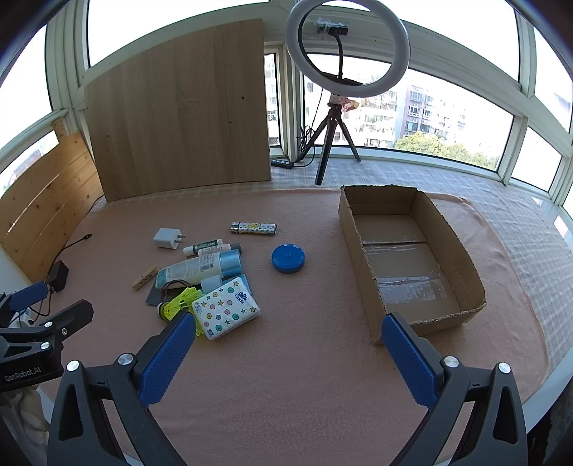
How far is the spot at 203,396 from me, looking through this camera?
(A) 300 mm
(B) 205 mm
B
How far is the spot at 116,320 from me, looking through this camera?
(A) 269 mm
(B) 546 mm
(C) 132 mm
A
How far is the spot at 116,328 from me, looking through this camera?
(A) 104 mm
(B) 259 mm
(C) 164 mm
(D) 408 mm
B
